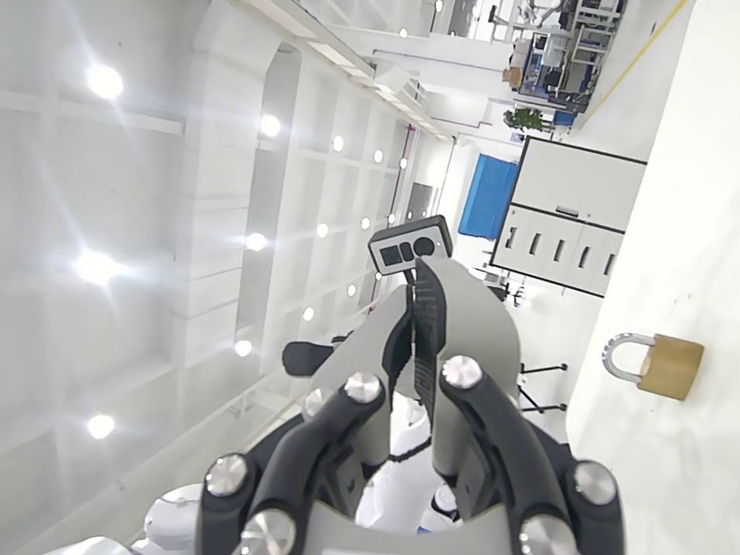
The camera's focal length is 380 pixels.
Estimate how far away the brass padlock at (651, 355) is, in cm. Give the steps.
Actual size ~ 4.8 cm
Edges: (642, 390), (658, 334)
Size in pixels = sqrt((658 - 642)**2 + (390 - 334)**2) = 58 px
Distance = focal length * actual size / size in pixels = 380 * 4.8 / 58 = 31.4 cm
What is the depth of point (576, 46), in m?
5.51
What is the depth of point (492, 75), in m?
5.83
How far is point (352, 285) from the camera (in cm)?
839.3
